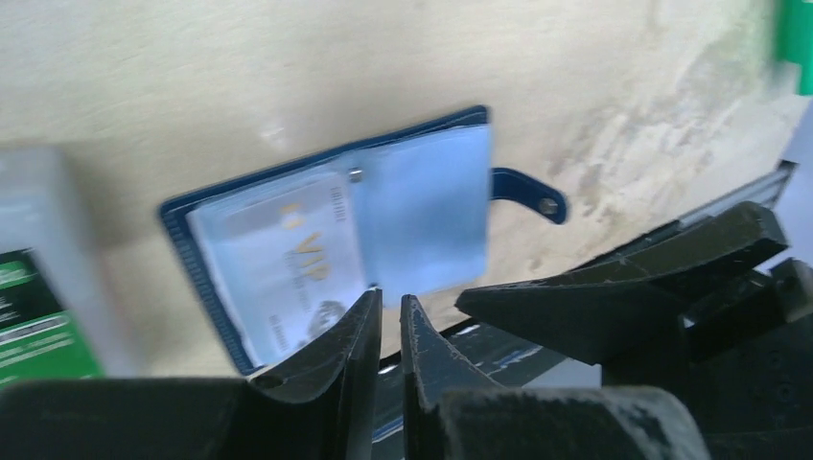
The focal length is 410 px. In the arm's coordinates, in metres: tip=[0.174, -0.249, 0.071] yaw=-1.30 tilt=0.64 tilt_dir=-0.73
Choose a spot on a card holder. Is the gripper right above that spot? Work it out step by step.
Card holder: at (362, 216)
Going straight down, the gripper lands at: (330, 235)
Error right in the picture ≈ 0.017 m
Error up in the picture ≈ 0.006 m
Picture right, in the arm's axes = (cos(yaw), sin(yaw)) = (cos(-1.30), sin(-1.30)) = (0.267, -0.964)
Picture up, in the arm's axes = (-sin(yaw), cos(yaw)) = (0.964, 0.267)
Move = error right · picture right + error up · picture up = 0.017 · (0.267, -0.964) + 0.006 · (0.964, 0.267) = (0.010, -0.015) m
Target = tip + move = (0.174, -0.249) + (0.010, -0.015) = (0.184, -0.264) m
Length of the move = √(0.010² + (-0.015)²) = 0.018 m
Lined up (within 0.02 m)? 0.018 < 0.02, so yes
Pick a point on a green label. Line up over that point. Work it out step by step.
Green label: at (46, 352)
Going straight down, the gripper lands at: (330, 235)
Error right in the picture ≈ -0.099 m
Error up in the picture ≈ 0.007 m (as if seen from straight overhead; perspective puts the point's pixel below the landing spot)
Picture right, in the arm's axes = (cos(yaw), sin(yaw)) = (cos(-1.30), sin(-1.30)) = (0.267, -0.964)
Picture up, in the arm's axes = (-sin(yaw), cos(yaw)) = (0.964, 0.267)
Move = error right · picture right + error up · picture up = -0.099 · (0.267, -0.964) + 0.007 · (0.964, 0.267) = (-0.020, 0.097) m
Target = tip + move = (0.174, -0.249) + (-0.020, 0.097) = (0.154, -0.152) m
Length of the move = √((-0.020)² + 0.097²) = 0.099 m
Lined up already (within 0.02 m)? 0.099 ≥ 0.02, so no
